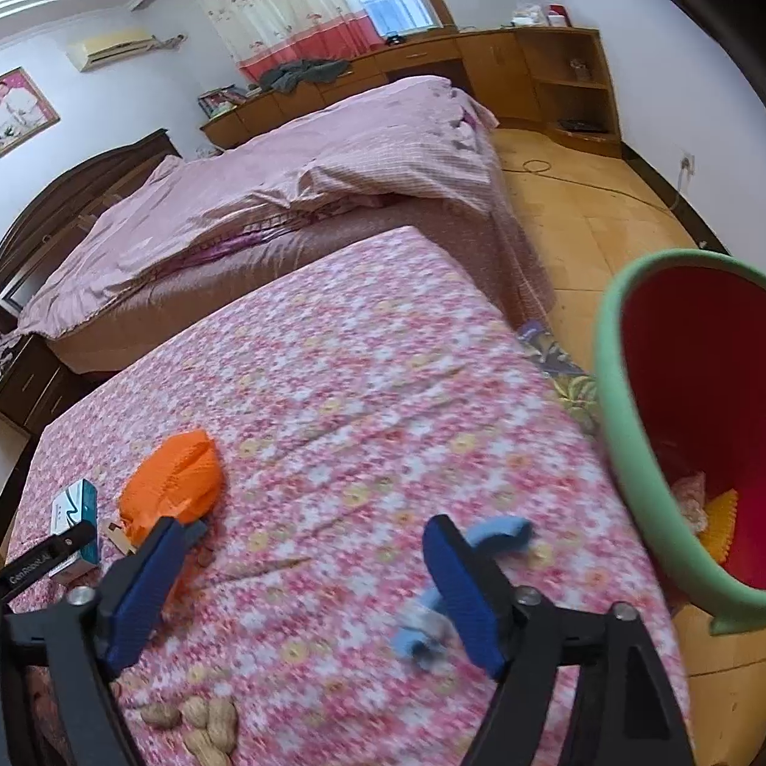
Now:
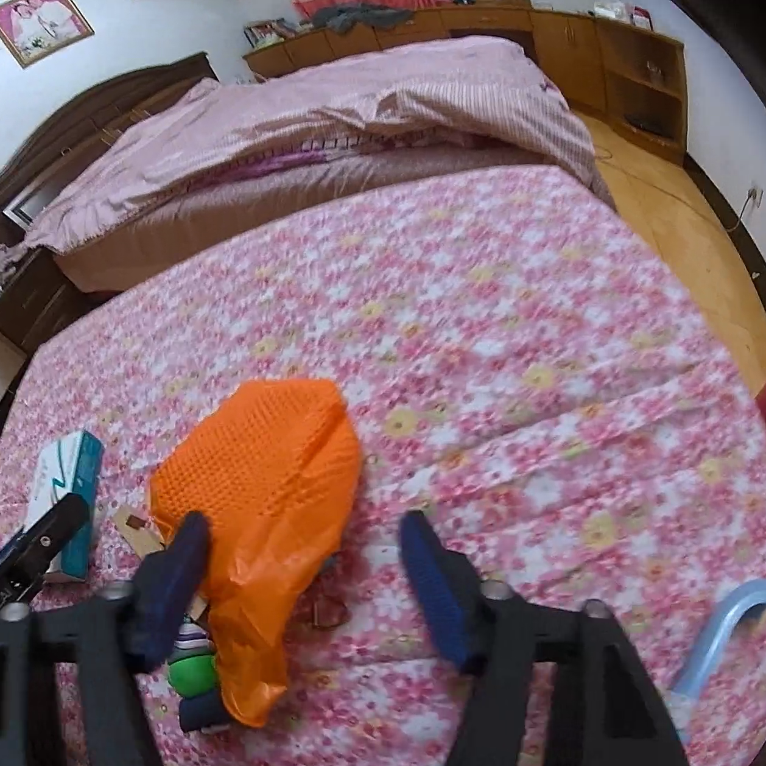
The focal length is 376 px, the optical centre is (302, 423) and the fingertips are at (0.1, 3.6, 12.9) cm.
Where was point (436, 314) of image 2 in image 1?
[278, 378]
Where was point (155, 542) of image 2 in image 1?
[123, 535]
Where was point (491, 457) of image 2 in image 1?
[291, 461]
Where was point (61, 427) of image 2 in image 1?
[67, 482]
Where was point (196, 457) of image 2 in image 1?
[138, 481]
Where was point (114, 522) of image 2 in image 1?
[104, 531]
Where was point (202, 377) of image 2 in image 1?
[152, 438]
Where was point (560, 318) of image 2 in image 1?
[354, 363]
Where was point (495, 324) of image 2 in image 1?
[312, 377]
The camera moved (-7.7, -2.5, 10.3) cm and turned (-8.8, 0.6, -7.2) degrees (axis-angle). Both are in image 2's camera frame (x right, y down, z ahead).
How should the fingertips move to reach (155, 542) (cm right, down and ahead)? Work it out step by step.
Match in image 1: (123, 535)
Lens distortion: too large to triangulate
Estimated depth: about 14.7 cm
Right of the camera: about -6.3 cm
Down from the camera: about 5.1 cm
Offset = (right, down, depth) - fingertips = (-6.3, 5.1, 14.7) - (0.1, 3.6, 12.9) = (-6.4, 1.5, 1.8) cm
Would closing now pinch that exact spot? no
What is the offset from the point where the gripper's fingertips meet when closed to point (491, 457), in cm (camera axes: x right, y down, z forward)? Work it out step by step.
Match in image 1: (291, 461)
Lens distortion: too large to triangulate
Estimated depth: about 12.2 cm
Right of the camera: about 6.8 cm
Down from the camera: about 1.2 cm
Offset = (right, down, depth) - fingertips = (6.8, 1.2, 12.2) - (0.1, 3.6, 12.9) = (6.7, -2.4, -0.7) cm
Would closing now pinch that exact spot? no
